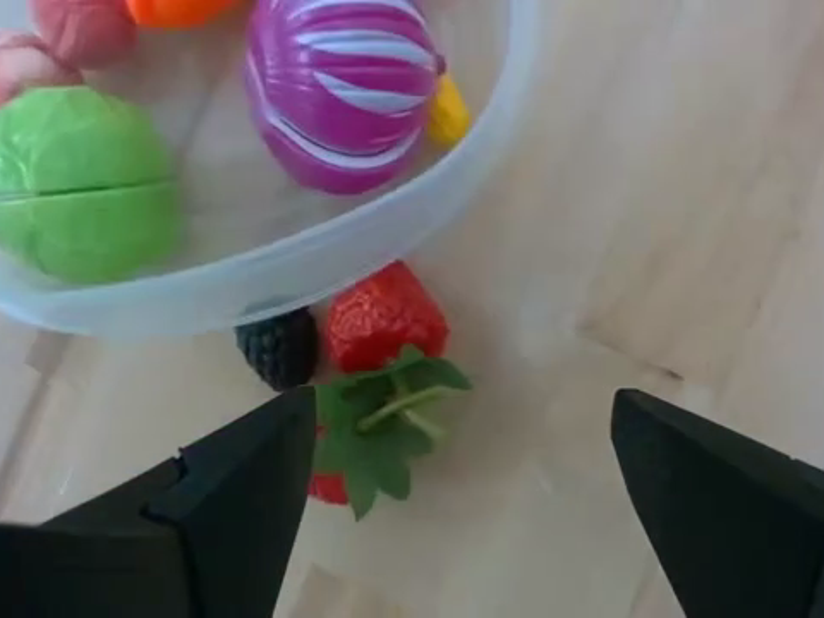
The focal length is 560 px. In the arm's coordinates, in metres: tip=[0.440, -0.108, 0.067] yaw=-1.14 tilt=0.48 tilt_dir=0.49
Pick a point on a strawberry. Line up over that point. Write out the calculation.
Strawberry: pixel (378, 327)
Where the gripper would land: (456, 406)
Gap right in the picture ≈ -0.020 m
Gap up in the picture ≈ 0.020 m
Picture right, in the arm's axes = (cos(yaw), sin(yaw)) = (cos(-1.14), sin(-1.14)) = (0.418, -0.909)
Picture up, in the arm's axes = (-sin(yaw), cos(yaw)) = (0.909, 0.418)
Move = gap right · picture right + gap up · picture up = -0.020 · (0.418, -0.909) + 0.020 · (0.909, 0.418) = (0.010, 0.027) m
Target = tip + move = (0.440, -0.108) + (0.010, 0.027) = (0.450, -0.081) m
Distance to move = √(0.010² + 0.027²) = 0.029 m
Lined up before the move (within 0.02 m)? 0.029 ≥ 0.02, so no
